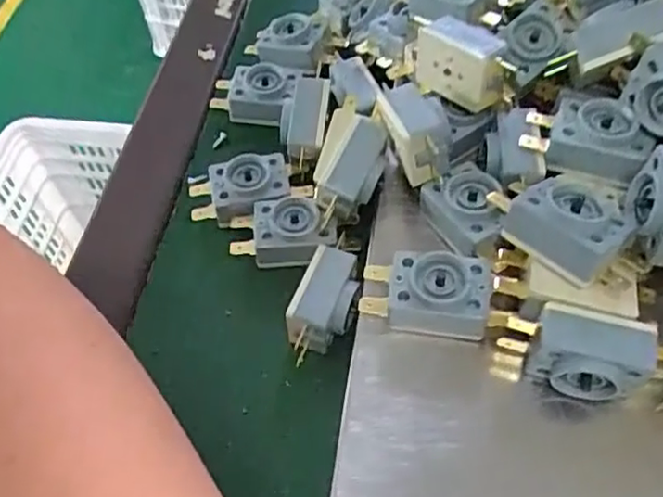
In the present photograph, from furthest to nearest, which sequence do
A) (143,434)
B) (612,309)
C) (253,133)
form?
(253,133)
(612,309)
(143,434)

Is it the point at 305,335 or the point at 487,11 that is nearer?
the point at 305,335

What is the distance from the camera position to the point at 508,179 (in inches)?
10.18

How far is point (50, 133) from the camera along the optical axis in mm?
1033

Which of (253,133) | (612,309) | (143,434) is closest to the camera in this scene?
(143,434)

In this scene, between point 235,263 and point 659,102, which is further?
point 235,263

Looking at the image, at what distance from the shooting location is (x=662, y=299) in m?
0.261

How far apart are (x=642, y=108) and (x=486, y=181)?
0.062 meters

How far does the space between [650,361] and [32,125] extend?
3.384 feet

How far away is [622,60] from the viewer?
0.852 feet

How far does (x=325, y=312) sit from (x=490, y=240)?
70mm

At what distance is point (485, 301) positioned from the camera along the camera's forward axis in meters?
0.236

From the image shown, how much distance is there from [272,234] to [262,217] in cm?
1.2

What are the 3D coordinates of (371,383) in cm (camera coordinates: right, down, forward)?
(1.5, 5.1, 24.1)

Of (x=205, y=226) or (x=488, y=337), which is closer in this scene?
(x=488, y=337)

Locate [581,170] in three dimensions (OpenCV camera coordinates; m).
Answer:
(0.099, -0.031, 0.257)

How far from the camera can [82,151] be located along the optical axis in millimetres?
1061

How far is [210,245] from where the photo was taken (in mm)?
302

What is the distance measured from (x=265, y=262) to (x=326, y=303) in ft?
0.151

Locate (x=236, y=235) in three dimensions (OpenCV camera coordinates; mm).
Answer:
(-44, -6, 298)

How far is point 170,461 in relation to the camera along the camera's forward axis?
0.633ft

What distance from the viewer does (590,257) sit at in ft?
0.737
